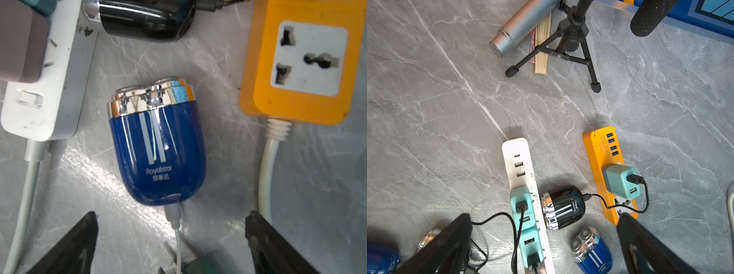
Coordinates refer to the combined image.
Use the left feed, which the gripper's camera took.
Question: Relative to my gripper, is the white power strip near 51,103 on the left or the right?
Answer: left

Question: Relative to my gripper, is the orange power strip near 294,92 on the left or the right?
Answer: right

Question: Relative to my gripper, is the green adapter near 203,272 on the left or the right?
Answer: right

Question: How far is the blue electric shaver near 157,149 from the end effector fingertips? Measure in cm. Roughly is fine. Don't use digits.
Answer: four centimetres

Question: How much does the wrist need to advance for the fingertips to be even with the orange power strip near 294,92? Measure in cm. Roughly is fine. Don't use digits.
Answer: three centimetres

